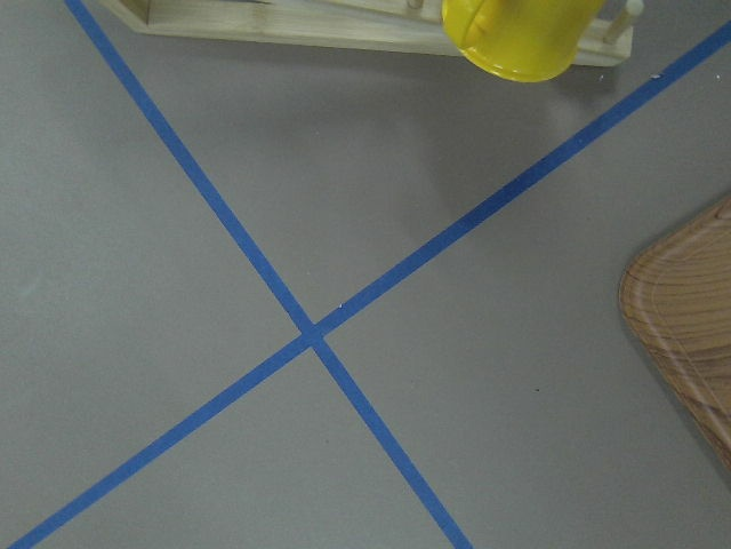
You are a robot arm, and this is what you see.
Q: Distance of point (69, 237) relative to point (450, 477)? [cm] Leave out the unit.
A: 30.2
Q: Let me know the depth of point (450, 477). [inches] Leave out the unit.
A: 13.4
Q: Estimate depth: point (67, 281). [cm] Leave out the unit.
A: 36.4
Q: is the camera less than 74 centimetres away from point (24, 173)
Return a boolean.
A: true
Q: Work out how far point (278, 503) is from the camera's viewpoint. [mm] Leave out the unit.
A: 353
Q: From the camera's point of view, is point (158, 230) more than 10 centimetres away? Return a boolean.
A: true
